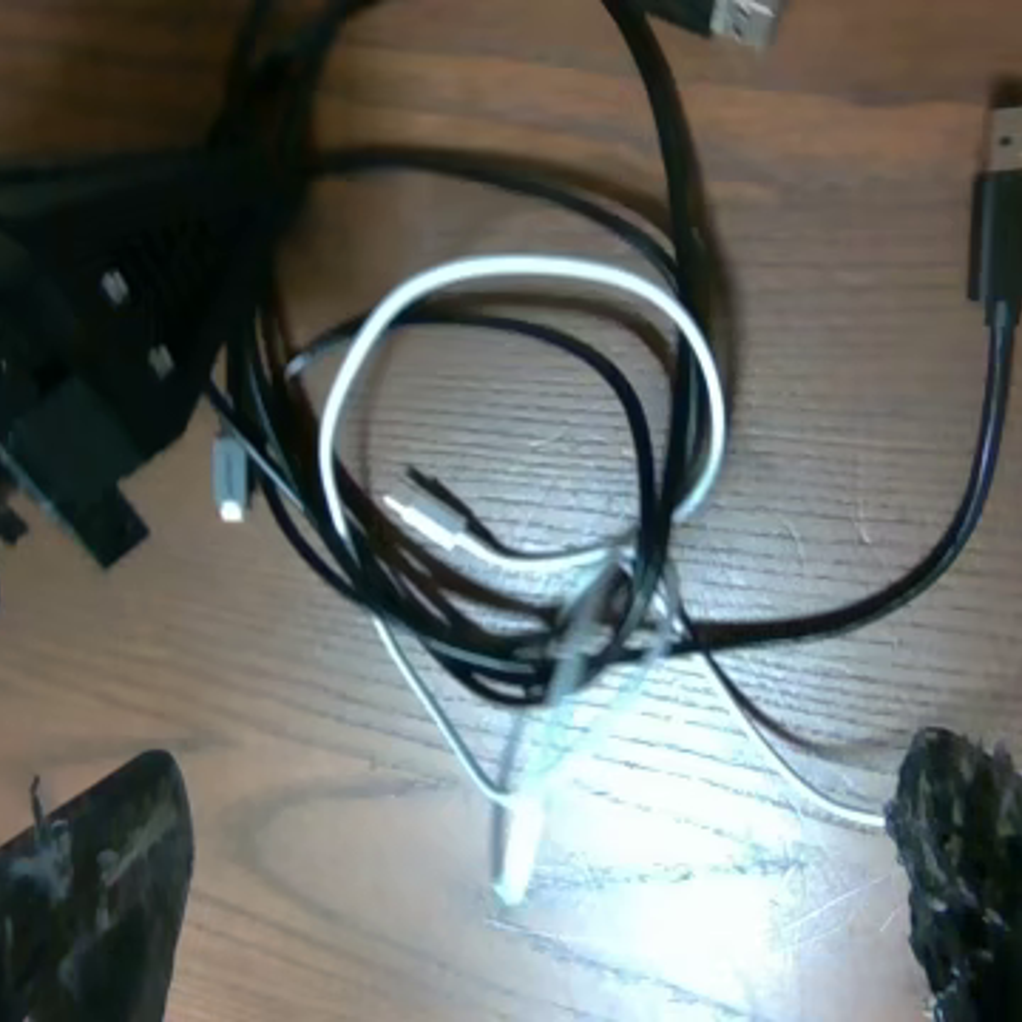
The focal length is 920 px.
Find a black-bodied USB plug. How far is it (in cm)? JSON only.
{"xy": [1012, 214], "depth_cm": 19.5}
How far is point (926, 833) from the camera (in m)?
0.08
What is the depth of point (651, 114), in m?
0.21
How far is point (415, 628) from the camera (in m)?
0.27
